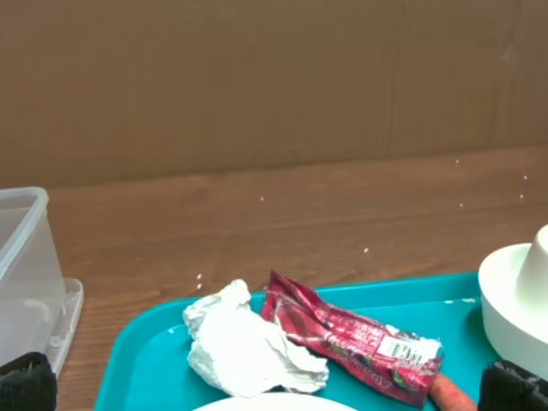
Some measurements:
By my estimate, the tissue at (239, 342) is 28.5 cm from the camera.
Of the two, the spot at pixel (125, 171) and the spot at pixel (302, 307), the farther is the spot at pixel (125, 171).
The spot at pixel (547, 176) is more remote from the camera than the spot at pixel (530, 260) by 25.6 cm.
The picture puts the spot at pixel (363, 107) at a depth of 59.2 cm.
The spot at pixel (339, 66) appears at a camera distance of 56.4 cm.
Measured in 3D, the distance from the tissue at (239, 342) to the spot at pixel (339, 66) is 39.7 cm.
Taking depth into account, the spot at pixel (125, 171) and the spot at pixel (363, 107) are 33.0 cm apart.
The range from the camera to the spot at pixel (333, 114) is 59.3 cm.
